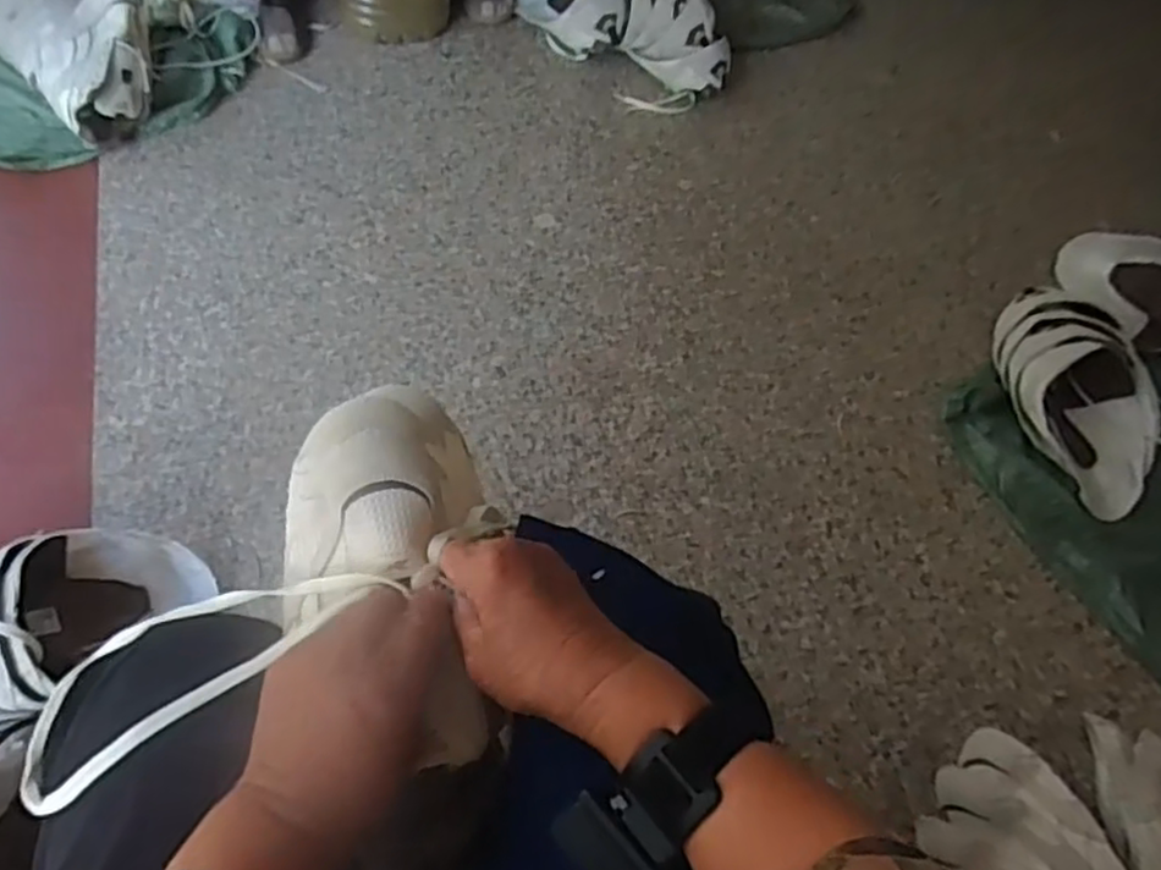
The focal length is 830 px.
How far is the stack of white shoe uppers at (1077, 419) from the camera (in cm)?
107.6
